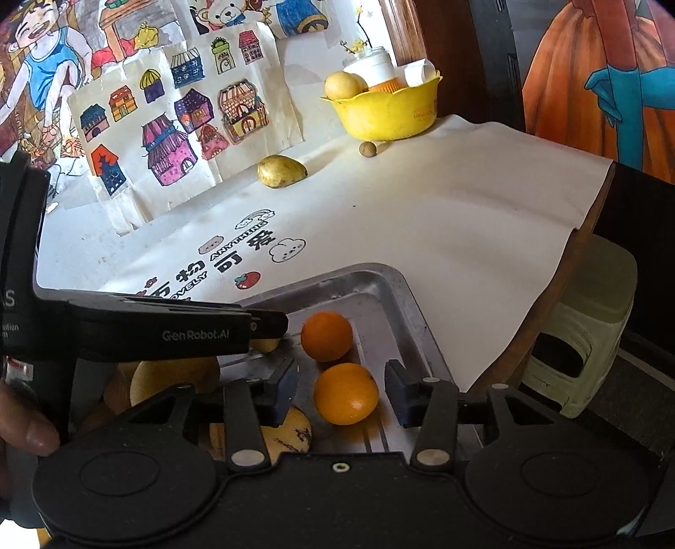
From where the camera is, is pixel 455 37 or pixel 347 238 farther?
pixel 455 37

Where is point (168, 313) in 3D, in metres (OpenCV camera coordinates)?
(-0.066, 0.009, 0.108)

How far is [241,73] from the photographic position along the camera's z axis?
41.9cm

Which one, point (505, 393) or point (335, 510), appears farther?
point (505, 393)

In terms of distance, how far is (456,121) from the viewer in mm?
492

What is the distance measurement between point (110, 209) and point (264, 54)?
0.365 meters

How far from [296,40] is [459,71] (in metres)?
0.346

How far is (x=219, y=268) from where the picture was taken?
1.133 ft

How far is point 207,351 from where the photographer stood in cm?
12.3

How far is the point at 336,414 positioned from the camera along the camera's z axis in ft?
0.508

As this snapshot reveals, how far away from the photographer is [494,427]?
0.067 metres

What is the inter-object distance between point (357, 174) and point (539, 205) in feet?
0.829

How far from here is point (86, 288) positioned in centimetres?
40.8

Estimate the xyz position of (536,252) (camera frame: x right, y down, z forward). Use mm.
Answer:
(162, -32, 225)

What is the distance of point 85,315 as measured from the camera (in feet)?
0.277

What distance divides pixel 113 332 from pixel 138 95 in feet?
1.477

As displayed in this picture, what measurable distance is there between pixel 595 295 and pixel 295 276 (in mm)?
540

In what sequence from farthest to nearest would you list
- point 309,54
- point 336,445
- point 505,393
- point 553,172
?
1. point 309,54
2. point 553,172
3. point 336,445
4. point 505,393

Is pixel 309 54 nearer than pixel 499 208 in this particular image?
No

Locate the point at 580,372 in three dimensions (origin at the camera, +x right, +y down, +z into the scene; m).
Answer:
(0.526, 0.178, 0.531)

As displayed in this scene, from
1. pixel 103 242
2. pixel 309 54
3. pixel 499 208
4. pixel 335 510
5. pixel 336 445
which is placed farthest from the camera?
pixel 309 54

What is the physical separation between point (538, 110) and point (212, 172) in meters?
0.703

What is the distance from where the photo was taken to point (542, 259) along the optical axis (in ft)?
0.714
